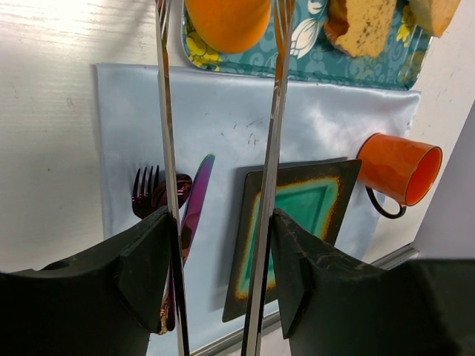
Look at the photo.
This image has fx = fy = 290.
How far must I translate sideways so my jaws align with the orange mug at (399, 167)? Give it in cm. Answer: 23.0 cm to the right
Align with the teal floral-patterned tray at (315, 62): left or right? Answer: Right
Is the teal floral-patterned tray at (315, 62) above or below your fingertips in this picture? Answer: Above
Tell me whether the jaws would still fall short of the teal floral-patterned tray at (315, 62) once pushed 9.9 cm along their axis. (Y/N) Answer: Y
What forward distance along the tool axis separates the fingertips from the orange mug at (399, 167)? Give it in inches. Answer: 7.1 in
